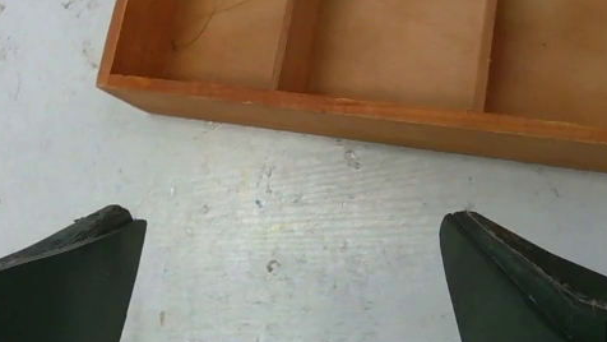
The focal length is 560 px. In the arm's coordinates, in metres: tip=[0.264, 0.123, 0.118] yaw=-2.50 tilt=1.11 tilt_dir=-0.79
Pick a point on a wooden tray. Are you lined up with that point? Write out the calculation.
Wooden tray: at (401, 120)
Spot straight below the gripper: (361, 243)
Error right in the image ≈ 0.024 m
Error up in the image ≈ 0.044 m
Image right, in the arm's axes = (cos(yaw), sin(yaw)) = (cos(-2.50), sin(-2.50)) = (-0.801, -0.598)
Image up, in the arm's axes = (-sin(yaw), cos(yaw)) = (0.598, -0.801)
Move = error right × image right + error up × image up = 0.024 × (-0.801, -0.598) + 0.044 × (0.598, -0.801) = (0.007, -0.050) m
Target = tip + move = (0.264, 0.123) + (0.007, -0.050) = (0.271, 0.073) m
Distance to move = √(0.007² + (-0.050)²) = 0.050 m
Lined up (within 0.02 m)? 0.050 ≥ 0.02, so no
